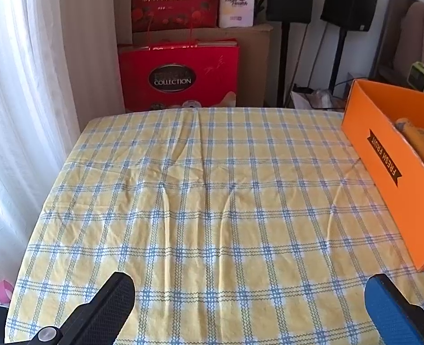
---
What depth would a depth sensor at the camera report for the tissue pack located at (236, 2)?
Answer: 658 millimeters
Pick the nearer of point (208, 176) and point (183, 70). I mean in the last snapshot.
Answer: Point (208, 176)
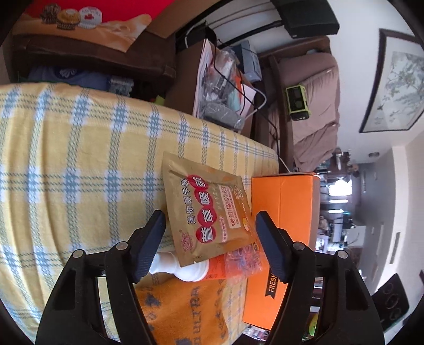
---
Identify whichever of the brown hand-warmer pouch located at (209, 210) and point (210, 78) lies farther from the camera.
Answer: Point (210, 78)
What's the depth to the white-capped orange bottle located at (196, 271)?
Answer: 105 millimeters
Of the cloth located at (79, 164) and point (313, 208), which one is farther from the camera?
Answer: Point (313, 208)
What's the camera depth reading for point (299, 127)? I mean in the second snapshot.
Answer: 824 millimeters
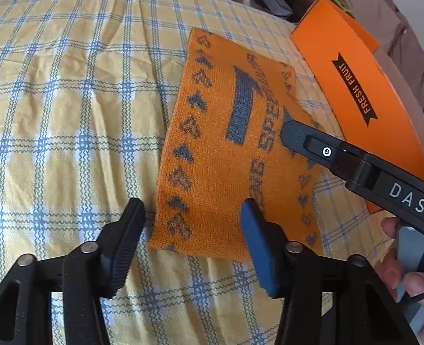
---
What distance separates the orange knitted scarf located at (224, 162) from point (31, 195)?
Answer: 121 millimeters
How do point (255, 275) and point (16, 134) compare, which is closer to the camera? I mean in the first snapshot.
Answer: Point (255, 275)
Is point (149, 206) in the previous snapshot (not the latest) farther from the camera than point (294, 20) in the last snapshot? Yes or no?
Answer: No
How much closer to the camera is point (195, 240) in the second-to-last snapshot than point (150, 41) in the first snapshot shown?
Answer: 551 millimeters
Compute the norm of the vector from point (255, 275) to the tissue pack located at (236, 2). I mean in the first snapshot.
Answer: 704 millimeters
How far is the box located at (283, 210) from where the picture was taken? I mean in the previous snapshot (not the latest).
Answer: 203 millimeters
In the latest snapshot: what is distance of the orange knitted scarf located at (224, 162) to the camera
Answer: 147 millimeters
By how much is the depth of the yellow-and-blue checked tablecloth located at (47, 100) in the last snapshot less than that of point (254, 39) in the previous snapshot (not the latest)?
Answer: 504 millimeters
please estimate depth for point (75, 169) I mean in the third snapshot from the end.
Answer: 366 millimeters
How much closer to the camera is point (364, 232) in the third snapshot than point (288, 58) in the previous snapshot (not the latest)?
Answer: 446 millimeters
